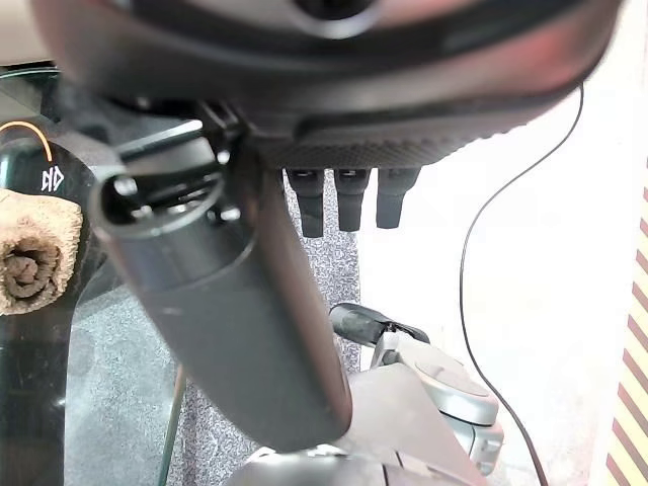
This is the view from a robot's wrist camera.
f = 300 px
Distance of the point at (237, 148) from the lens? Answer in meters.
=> Around 0.058m
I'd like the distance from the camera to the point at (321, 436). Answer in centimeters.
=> Around 10.2cm
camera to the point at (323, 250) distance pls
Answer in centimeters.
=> Around 72.2cm
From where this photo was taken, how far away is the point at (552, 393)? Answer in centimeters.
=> Around 55.9cm
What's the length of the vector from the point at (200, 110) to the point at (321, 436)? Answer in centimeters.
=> Around 10.2cm
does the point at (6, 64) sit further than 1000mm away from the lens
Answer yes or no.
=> No
